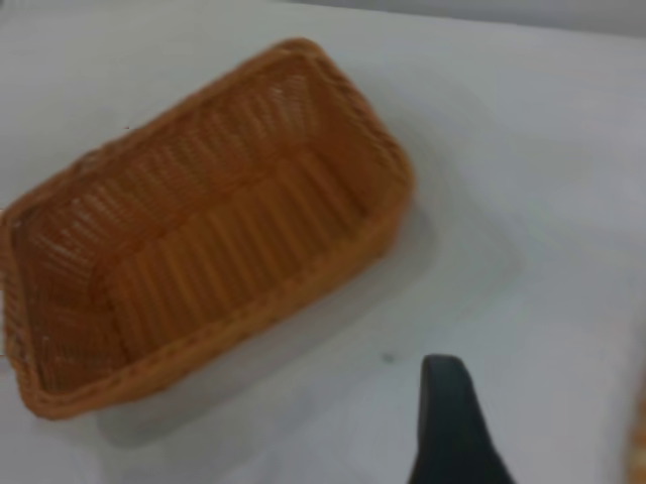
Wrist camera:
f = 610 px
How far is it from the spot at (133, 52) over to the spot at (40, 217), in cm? The spot at (133, 52) and the spot at (40, 217) are 27.7 cm apart.
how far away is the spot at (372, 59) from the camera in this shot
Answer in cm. The spot at (372, 59) appears at a camera distance of 56.9 cm.
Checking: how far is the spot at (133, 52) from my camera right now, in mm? Seen from the camera, the spot at (133, 52) lies at a depth of 663 mm.
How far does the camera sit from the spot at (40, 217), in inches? The z-distance from the camera to the spot at (40, 217) is 18.1 in.
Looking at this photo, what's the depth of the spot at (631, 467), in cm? Along the camera's viewing axis, the spot at (631, 467) is 33.4 cm out.
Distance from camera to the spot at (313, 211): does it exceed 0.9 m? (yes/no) no
